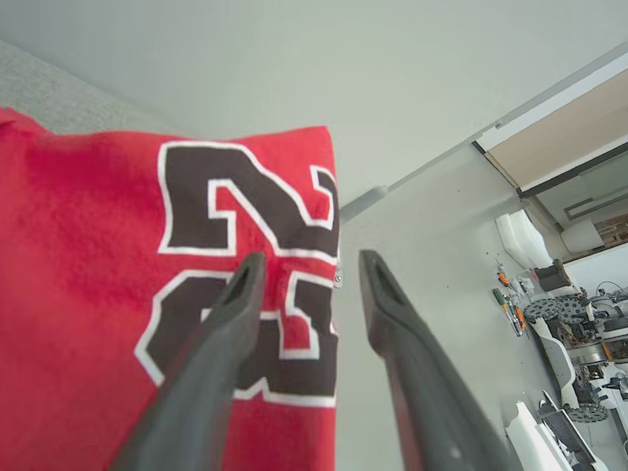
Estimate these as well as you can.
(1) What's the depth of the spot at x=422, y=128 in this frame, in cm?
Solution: I'd estimate 63.2 centimetres.
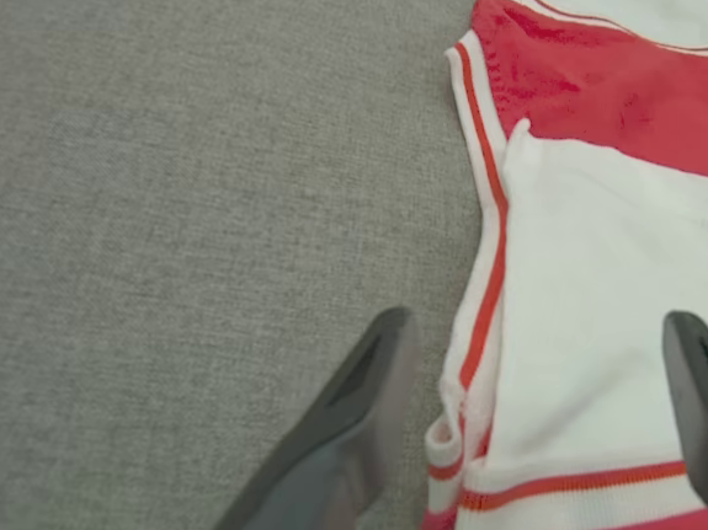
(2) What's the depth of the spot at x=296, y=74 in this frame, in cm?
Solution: I'd estimate 21.0 centimetres.
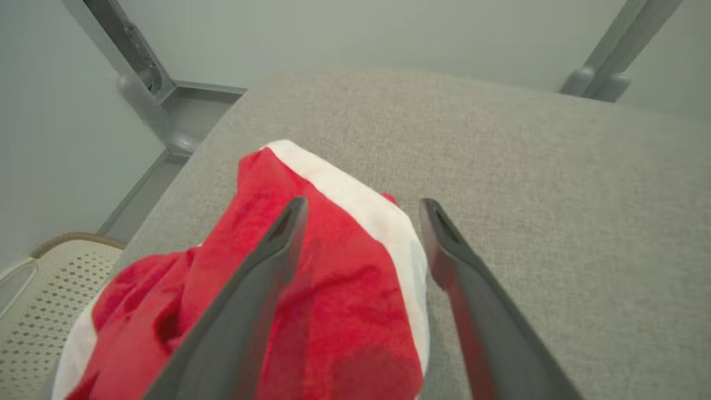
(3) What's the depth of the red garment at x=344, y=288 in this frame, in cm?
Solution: I'd estimate 11.8 centimetres.
